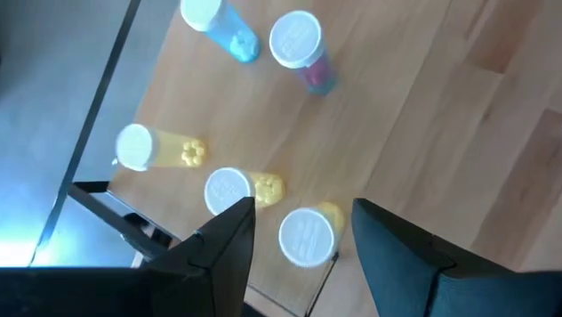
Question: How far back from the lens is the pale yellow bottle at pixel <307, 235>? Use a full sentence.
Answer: Judging by eye, the pale yellow bottle at pixel <307, 235> is 19.7 cm from the camera.

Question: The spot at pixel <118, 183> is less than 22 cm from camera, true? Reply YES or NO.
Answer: NO.

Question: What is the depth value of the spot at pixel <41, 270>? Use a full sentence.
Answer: The z-distance from the camera to the spot at pixel <41, 270> is 3.4 cm.

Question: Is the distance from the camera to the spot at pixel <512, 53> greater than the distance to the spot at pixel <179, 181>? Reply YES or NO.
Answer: NO.

